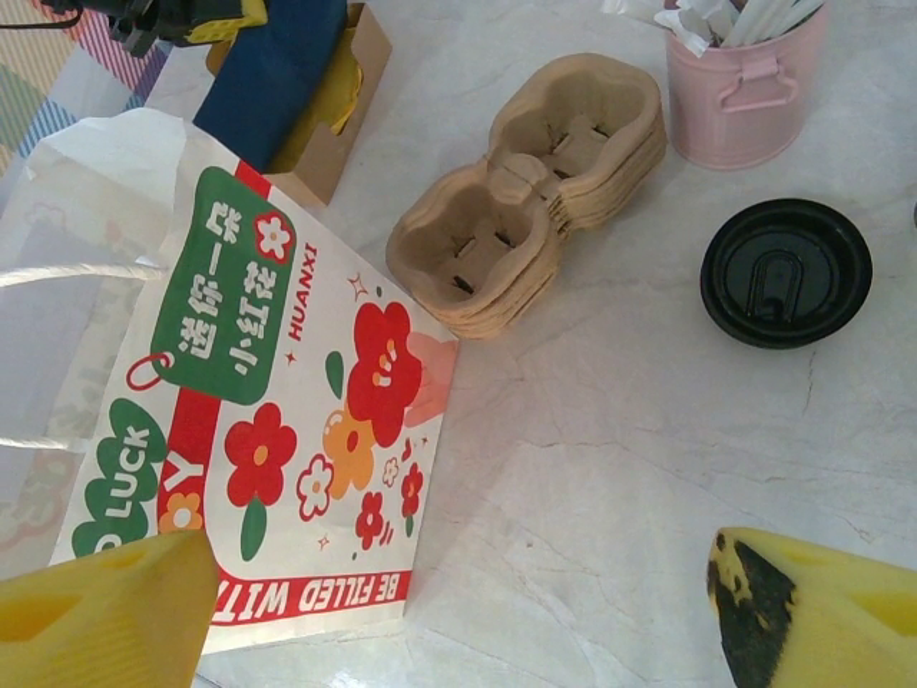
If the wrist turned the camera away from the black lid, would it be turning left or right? left
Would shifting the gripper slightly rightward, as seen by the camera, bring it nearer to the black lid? yes
